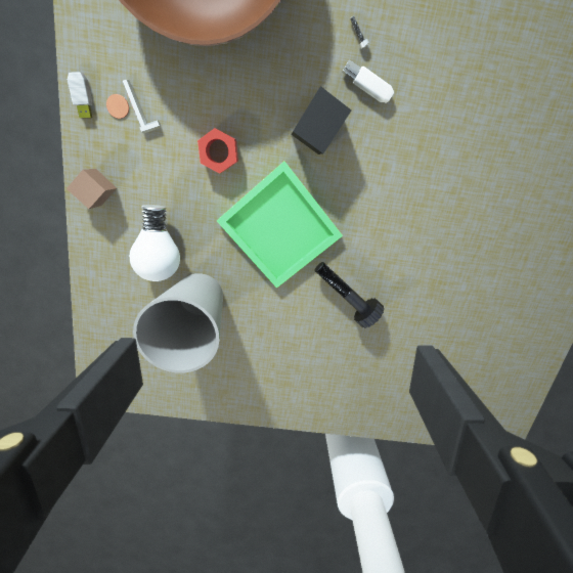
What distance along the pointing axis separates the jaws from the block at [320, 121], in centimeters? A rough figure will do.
about 27 cm
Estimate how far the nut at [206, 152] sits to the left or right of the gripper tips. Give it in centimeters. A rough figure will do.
9 cm left
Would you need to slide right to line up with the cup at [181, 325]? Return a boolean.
false
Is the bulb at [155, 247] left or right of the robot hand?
left
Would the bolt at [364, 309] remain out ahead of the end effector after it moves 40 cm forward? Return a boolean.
false
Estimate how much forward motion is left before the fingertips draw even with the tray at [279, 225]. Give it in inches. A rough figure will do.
about 12 in
